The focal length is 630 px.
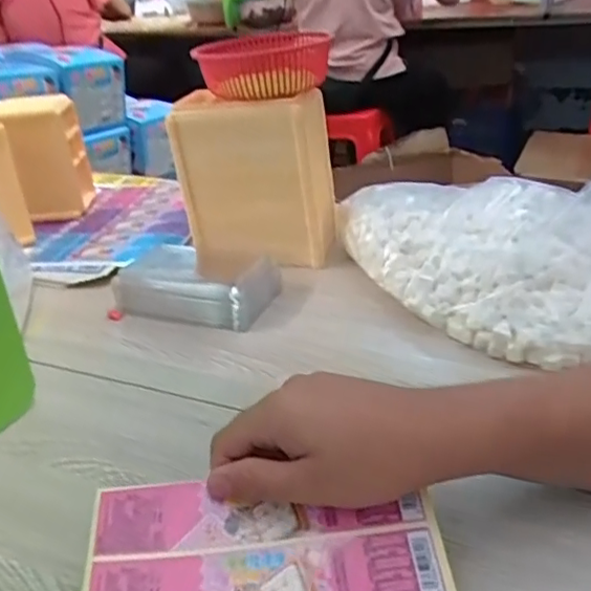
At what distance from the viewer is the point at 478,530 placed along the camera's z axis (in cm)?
34.6

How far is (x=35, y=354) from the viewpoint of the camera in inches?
21.77

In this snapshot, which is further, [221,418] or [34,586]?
[221,418]

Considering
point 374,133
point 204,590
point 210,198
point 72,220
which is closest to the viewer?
point 204,590

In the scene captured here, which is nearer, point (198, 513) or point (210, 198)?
point (198, 513)

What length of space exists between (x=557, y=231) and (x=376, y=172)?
1.708 meters

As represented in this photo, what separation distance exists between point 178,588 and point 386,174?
80.47 inches

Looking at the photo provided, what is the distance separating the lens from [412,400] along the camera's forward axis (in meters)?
0.310

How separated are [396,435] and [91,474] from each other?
0.222 meters

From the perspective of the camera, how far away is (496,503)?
36.1cm

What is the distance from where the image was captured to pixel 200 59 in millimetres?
614

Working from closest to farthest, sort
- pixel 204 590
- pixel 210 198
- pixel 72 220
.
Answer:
pixel 204 590, pixel 210 198, pixel 72 220

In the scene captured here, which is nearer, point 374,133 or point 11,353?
point 11,353

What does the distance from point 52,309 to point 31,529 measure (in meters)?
0.285

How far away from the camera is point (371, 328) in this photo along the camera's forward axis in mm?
534

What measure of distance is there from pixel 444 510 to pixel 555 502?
0.209 ft

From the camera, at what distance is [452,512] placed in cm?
35.5

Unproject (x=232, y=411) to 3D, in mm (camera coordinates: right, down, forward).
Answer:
(-46, 84, 455)

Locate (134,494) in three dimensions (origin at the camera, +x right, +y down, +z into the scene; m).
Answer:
(-0.085, 0.105, 0.332)

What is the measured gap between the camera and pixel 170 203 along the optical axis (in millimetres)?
840

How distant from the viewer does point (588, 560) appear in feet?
1.067

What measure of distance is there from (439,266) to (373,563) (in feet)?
0.962

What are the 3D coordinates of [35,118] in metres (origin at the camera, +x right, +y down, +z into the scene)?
(-0.308, -0.209, 0.745)
